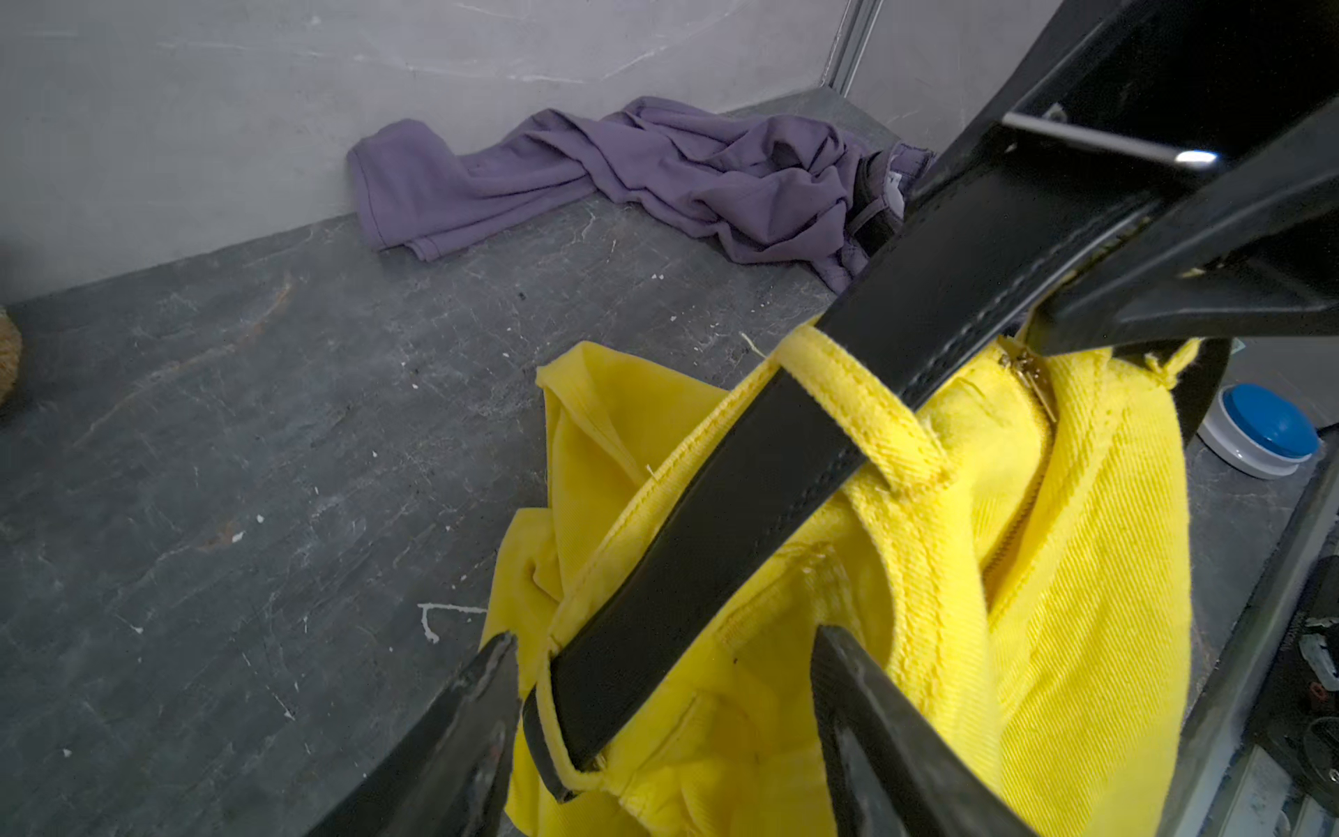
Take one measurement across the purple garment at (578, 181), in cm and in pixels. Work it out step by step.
Real size: about 47.5 cm
Edge pixels: (350, 164), (850, 202)
Apparent size = sqrt((850 - 350)^2 + (202 - 164)^2) = 501 px
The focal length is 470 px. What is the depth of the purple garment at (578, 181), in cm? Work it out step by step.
Depth = focal length * real size / apparent size = 470 * 47.5 / 501 = 44.6 cm
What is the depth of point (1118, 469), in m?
0.13
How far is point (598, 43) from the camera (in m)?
0.51
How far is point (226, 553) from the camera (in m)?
0.29
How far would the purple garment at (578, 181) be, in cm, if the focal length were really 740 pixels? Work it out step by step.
Depth = focal length * real size / apparent size = 740 * 47.5 / 501 = 70.2 cm
